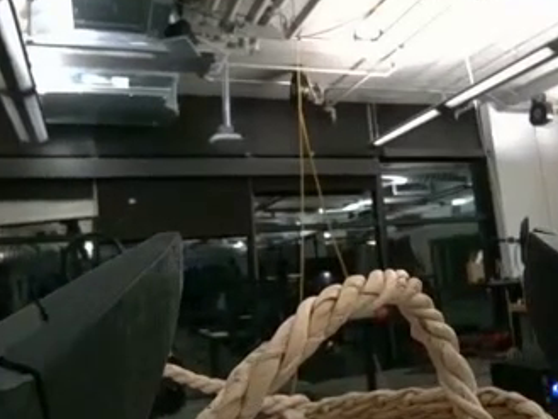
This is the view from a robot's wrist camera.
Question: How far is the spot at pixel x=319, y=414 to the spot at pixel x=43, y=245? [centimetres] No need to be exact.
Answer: 457cm

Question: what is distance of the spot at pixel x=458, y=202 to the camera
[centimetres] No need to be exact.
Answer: 531cm

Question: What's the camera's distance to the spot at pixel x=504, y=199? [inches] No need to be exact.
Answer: 195in

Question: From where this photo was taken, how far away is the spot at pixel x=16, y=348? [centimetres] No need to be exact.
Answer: 7cm

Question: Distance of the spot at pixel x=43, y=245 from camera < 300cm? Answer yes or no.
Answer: No

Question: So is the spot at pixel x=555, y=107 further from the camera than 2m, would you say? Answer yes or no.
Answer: Yes

